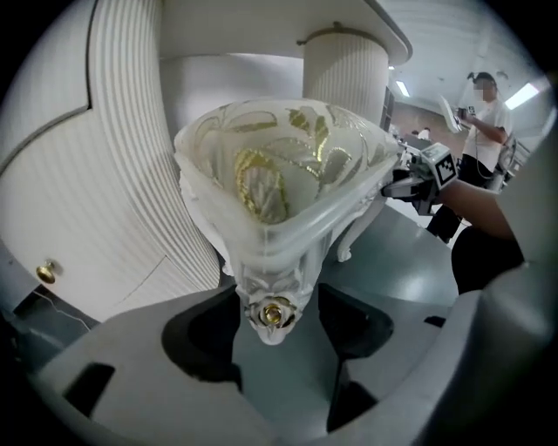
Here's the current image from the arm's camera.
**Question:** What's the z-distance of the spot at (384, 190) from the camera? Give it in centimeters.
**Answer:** 23.3 centimeters.

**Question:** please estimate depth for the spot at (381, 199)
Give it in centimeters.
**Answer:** 26.1 centimeters.

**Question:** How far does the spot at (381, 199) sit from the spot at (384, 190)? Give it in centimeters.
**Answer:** 3.5 centimeters.

